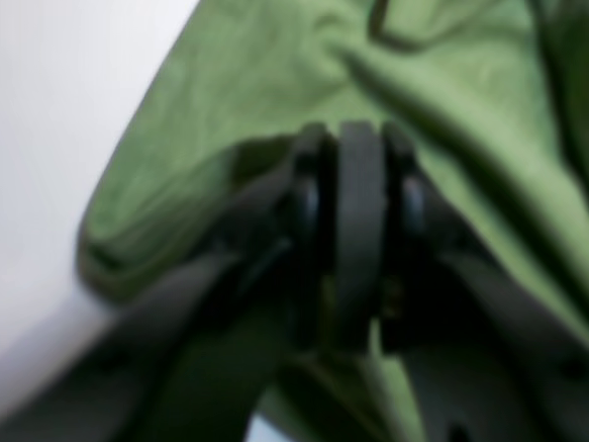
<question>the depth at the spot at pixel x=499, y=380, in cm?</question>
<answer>6.7 cm</answer>
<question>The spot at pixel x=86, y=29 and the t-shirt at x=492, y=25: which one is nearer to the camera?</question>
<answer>the spot at pixel x=86, y=29</answer>
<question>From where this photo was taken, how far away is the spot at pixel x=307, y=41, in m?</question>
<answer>0.178 m</answer>
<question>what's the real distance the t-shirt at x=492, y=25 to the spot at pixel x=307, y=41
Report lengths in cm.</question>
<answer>7.4 cm</answer>
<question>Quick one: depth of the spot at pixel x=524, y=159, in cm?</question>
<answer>19.1 cm</answer>
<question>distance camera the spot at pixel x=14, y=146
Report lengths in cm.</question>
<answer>16.2 cm</answer>
